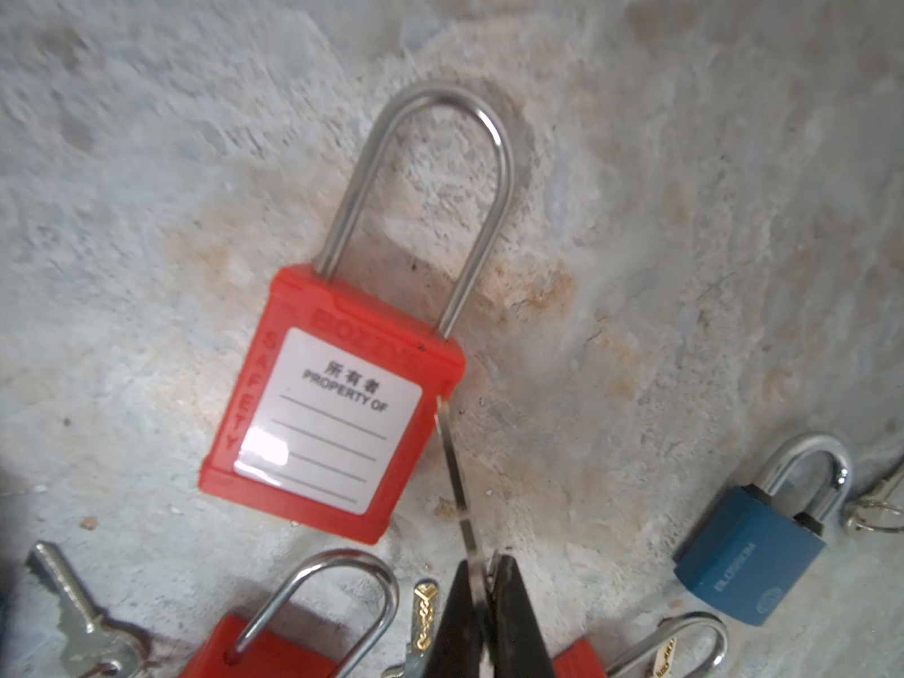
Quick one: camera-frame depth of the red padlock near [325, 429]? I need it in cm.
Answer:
7.6
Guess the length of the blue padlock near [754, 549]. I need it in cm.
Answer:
6.3
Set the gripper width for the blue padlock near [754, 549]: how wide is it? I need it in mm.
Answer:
34
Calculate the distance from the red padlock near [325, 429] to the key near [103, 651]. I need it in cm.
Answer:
9.3
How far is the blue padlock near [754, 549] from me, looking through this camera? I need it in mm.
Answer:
116
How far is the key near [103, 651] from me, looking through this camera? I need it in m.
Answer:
0.100
